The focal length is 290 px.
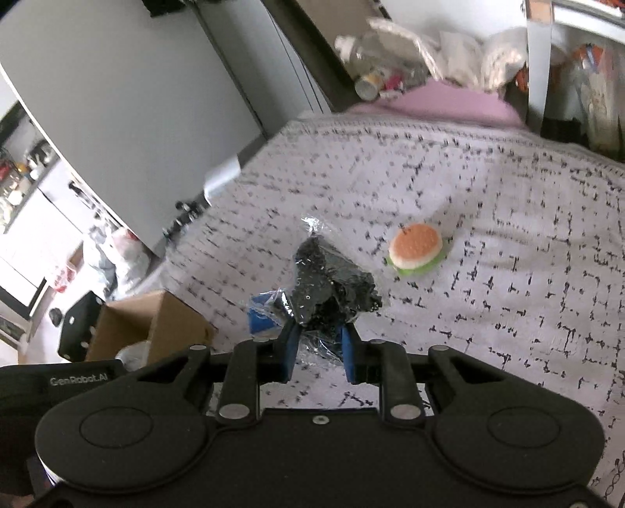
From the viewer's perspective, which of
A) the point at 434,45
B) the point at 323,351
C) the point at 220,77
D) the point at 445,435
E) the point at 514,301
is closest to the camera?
the point at 445,435

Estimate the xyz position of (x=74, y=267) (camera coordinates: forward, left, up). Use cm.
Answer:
(171.5, 197.2, -8.4)

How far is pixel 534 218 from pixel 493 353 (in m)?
0.168

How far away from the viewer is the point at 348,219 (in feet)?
1.233

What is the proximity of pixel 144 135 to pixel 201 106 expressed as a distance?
0.333 m

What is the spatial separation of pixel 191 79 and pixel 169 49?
0.210 metres

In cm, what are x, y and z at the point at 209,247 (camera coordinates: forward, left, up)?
(44.9, 18.1, 1.5)

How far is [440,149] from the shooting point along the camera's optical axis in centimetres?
38.2

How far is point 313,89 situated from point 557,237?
1.178 meters

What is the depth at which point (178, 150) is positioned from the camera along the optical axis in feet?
4.051

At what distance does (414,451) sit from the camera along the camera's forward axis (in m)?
0.044

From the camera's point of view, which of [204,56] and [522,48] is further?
[204,56]

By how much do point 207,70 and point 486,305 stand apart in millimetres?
1551

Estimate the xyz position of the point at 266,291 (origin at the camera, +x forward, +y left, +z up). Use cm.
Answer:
(36.0, 6.8, -4.3)

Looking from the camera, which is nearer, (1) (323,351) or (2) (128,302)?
(1) (323,351)

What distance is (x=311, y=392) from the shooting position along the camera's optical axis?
257 mm

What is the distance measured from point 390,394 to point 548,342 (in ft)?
0.742

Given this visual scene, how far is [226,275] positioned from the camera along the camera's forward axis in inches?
15.78

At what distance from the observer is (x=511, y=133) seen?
0.342m

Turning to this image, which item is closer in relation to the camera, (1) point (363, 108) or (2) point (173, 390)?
(2) point (173, 390)

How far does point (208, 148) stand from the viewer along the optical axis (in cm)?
136.0

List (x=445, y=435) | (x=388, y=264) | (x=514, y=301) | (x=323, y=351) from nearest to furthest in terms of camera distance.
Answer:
(x=445, y=435) → (x=323, y=351) → (x=514, y=301) → (x=388, y=264)

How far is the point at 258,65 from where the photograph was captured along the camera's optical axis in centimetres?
115.4
